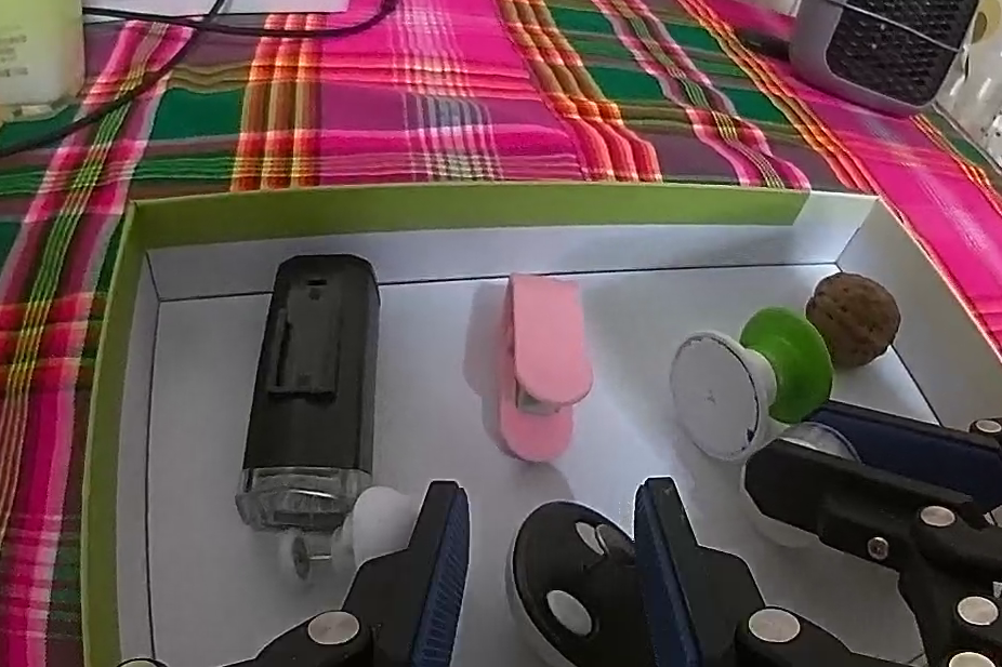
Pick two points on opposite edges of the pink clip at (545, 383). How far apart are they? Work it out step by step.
True size ≈ 4.6 cm
Edge pixels: (545, 277), (545, 459)
Apparent size = 459 − 277 = 182 px
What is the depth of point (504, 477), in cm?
15.4
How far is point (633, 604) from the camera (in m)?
0.114
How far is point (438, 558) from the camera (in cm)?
9.7
